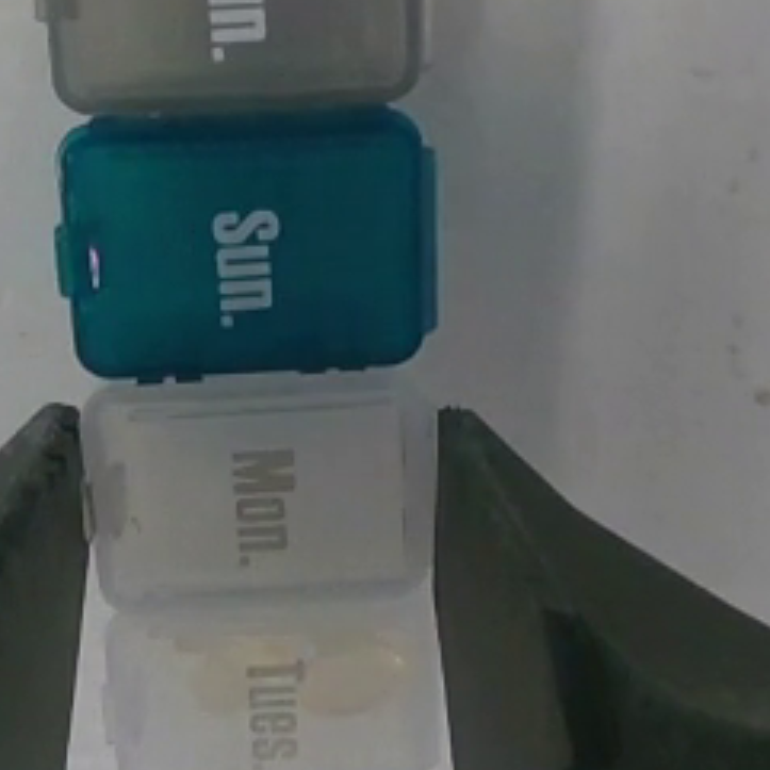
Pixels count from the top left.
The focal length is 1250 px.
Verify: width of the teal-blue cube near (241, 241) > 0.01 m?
yes

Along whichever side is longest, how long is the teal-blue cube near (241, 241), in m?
about 0.039 m

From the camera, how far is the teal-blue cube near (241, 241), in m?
about 0.130 m

